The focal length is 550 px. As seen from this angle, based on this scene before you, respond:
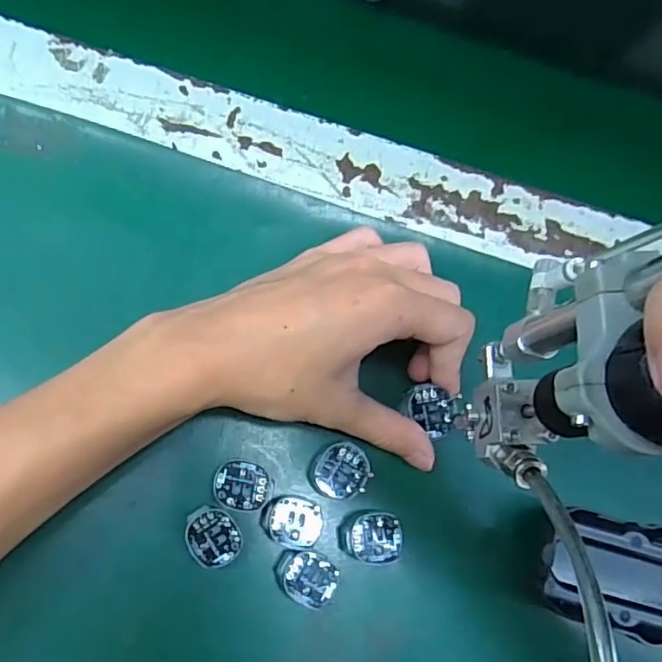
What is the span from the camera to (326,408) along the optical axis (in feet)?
0.82

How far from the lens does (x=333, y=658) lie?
248 mm

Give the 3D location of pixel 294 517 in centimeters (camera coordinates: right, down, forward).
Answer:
(-1.8, 9.1, 25.7)

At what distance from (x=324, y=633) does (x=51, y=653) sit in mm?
129

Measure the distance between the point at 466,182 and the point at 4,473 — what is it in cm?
28.4

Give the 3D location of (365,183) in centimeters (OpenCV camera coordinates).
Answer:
(1.7, -8.0, 32.3)

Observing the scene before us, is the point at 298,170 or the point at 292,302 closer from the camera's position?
the point at 292,302

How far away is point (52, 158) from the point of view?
280 mm

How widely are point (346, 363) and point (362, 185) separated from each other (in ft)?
0.40

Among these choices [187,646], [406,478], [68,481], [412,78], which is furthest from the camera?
[412,78]

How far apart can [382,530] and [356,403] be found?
6.6cm

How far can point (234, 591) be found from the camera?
243 mm

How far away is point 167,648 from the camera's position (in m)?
0.23

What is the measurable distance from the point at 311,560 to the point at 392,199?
0.20 meters

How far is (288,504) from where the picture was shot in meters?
0.26

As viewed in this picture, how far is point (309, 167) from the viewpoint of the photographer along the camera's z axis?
1.043 ft

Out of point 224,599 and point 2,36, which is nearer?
point 224,599

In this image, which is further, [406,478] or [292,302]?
[406,478]

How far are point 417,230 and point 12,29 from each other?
248mm

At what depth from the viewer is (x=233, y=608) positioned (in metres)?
0.24

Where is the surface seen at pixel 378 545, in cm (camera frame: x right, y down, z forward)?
(2.3, 10.5, 26.4)

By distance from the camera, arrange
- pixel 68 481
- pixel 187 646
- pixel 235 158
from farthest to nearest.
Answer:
pixel 235 158 → pixel 187 646 → pixel 68 481

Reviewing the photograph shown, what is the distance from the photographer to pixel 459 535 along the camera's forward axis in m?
0.28
